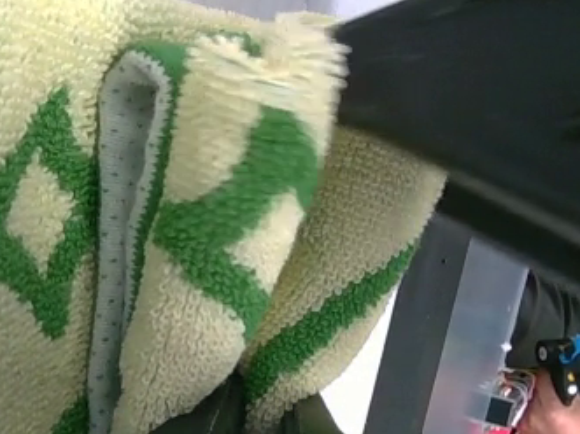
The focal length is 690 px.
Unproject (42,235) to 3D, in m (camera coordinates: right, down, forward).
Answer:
(-0.033, 0.003, 0.093)

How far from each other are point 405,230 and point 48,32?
0.217 ft

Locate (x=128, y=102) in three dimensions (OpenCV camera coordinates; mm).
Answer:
(-23, -16, 100)

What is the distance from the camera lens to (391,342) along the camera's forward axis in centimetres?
31.4

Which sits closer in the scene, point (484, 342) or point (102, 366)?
point (102, 366)

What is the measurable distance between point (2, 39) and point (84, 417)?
59 mm

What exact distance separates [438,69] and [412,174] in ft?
0.08

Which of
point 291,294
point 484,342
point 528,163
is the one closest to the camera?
point 528,163

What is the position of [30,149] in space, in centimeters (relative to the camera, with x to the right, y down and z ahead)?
(-3.3, -0.8, 8.9)

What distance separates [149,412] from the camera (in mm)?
106

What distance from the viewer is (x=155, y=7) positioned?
107mm

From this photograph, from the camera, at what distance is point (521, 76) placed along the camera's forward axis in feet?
0.32

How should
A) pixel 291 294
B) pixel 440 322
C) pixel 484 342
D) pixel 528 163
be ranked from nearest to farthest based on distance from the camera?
pixel 528 163
pixel 291 294
pixel 440 322
pixel 484 342

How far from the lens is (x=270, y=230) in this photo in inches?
4.03

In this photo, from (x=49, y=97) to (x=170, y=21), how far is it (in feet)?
0.09

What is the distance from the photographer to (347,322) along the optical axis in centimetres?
12.4

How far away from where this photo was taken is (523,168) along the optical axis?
3.75 inches

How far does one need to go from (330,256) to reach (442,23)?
0.04m

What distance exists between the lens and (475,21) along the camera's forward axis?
9.9 centimetres

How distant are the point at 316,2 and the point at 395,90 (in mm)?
86

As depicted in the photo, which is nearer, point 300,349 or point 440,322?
point 300,349

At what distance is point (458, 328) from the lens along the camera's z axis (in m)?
0.47
